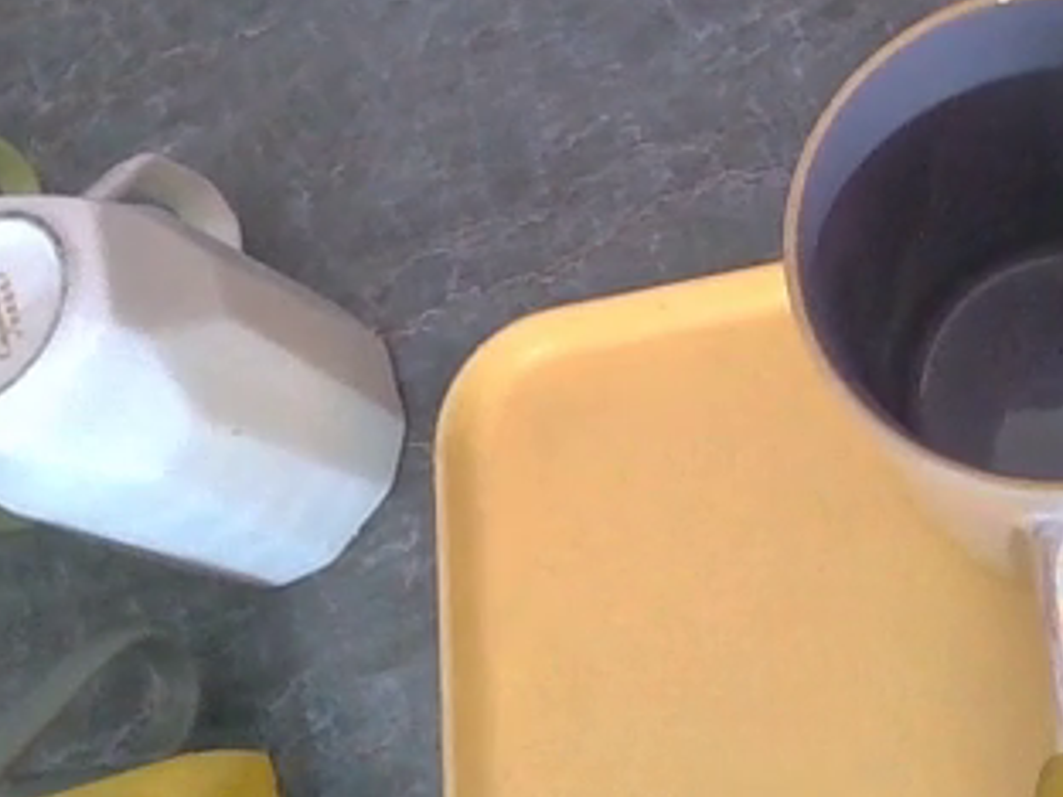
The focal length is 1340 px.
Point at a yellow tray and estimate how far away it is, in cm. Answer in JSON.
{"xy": [751, 716], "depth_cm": 31.1}
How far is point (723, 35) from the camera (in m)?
0.381
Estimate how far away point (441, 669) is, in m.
0.328
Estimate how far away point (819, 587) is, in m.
0.316
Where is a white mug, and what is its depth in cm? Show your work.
Location: (114, 376)
Edge pixels: (45, 522), (250, 259)
Size in pixels = √((250 − 45)² + (522 − 259)²) = 333 px
Physical size ≈ 7.6 cm
Depth = focal length × physical size ÷ size in pixels = 1340 × 7.6 ÷ 333 = 30.6 cm
